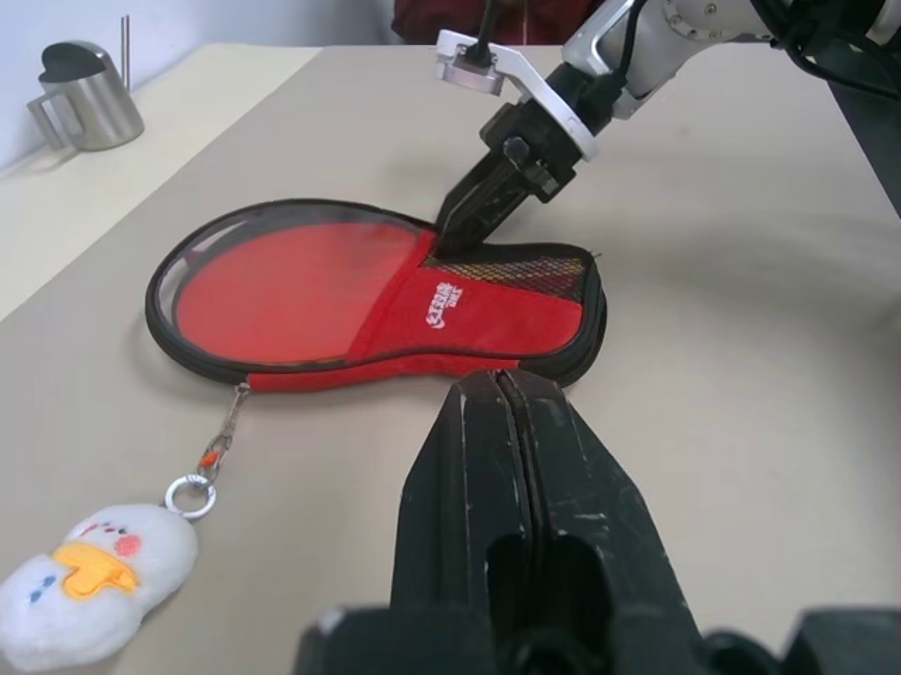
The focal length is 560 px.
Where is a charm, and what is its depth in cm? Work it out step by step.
Location: (73, 603)
Opposite edges: (62, 543), (130, 636)
Size in the image = √((130 − 62)² + (636 − 543)²) = 115 px
True size ≈ 4.6 cm
Distance from the camera = focal length × true size / size in the image = 560 × 4.6 / 115 = 22.4 cm
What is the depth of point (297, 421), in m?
0.298
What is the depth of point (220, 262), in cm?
39.3
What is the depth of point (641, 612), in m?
0.058
